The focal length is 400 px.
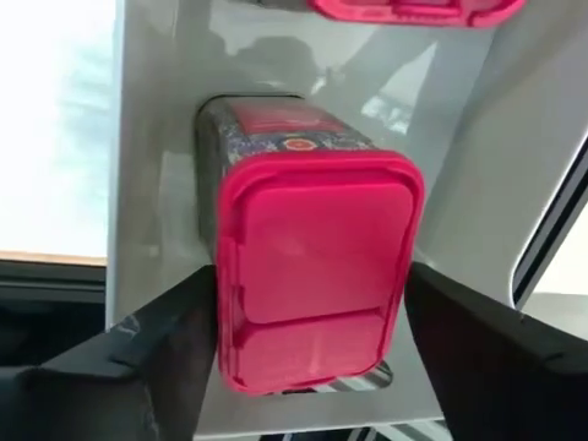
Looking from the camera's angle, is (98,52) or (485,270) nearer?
(98,52)

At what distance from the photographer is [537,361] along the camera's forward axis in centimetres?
6.2

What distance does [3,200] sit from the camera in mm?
159

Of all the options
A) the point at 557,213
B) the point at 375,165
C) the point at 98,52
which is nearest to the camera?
the point at 375,165

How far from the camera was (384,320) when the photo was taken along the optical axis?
104mm

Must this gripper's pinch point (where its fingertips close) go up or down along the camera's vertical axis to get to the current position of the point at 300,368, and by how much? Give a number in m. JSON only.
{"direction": "down", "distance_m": 0.020}

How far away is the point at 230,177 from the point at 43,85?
0.347 ft

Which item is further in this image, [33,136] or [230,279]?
[33,136]

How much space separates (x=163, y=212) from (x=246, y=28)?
80mm

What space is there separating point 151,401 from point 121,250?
44mm

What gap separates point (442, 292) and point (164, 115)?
116 millimetres

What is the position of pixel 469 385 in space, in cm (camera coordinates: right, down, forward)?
(3.5, 3.2, 7.9)

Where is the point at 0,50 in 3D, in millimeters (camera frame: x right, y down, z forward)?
(-101, -58, 133)

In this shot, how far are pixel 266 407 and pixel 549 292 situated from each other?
20.8 cm

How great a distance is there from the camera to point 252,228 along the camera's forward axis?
0.275 feet

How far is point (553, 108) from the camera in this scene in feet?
0.488

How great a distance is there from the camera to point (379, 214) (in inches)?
3.59

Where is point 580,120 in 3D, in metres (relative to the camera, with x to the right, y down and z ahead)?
(0.099, -0.035, 0.140)

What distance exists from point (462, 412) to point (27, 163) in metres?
0.168

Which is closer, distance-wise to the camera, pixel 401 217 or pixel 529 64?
pixel 401 217

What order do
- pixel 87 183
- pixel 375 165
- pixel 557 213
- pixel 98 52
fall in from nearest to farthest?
1. pixel 375 165
2. pixel 98 52
3. pixel 87 183
4. pixel 557 213

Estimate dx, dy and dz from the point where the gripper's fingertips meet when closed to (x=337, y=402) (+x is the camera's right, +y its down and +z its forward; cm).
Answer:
(0.9, 5.1, 4.3)

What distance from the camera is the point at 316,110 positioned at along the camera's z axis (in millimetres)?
130

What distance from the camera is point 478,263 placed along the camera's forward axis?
17.5cm

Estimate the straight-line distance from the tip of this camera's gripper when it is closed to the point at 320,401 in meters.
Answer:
0.065

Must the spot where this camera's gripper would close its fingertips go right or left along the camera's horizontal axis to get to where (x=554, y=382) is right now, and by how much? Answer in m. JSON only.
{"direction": "right", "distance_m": 0.030}

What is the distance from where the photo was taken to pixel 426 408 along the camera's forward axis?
0.160m
